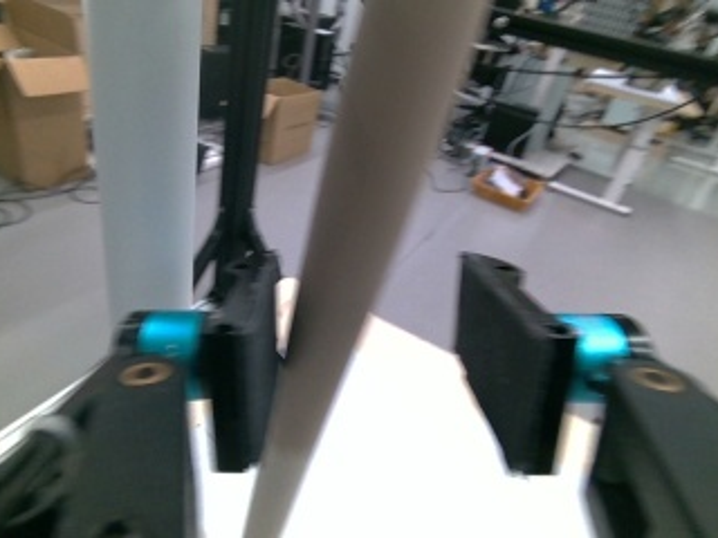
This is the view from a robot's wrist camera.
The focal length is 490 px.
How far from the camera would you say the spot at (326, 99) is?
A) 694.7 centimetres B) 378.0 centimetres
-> B) 378.0 centimetres
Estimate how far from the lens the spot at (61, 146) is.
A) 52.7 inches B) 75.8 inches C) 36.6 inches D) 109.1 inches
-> B) 75.8 inches
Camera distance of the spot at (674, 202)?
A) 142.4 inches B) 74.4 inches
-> A) 142.4 inches
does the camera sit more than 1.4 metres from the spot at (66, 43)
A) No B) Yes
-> B) Yes
